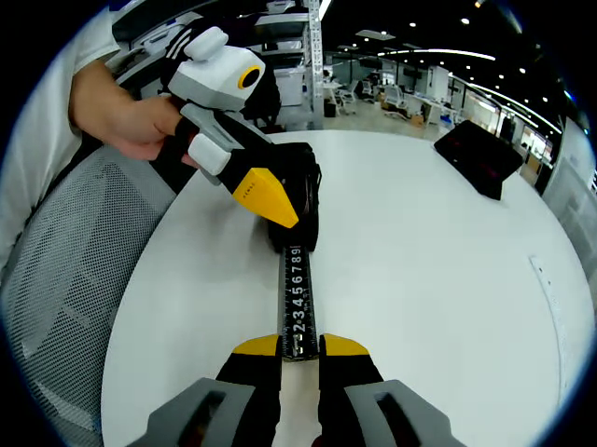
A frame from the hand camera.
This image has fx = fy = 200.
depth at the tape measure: 4.3 inches.
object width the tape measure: 0.8 inches.
